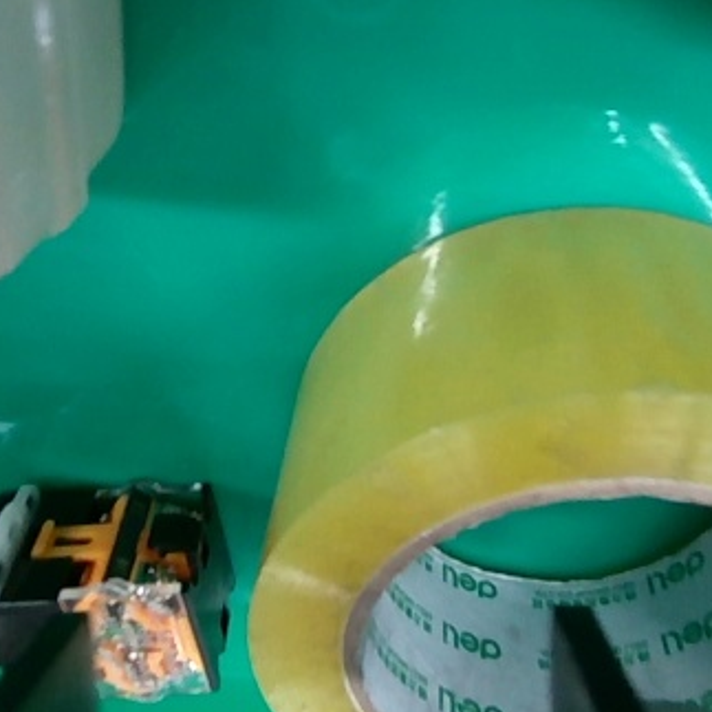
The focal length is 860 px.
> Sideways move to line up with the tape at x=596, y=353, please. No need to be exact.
4 centimetres to the right
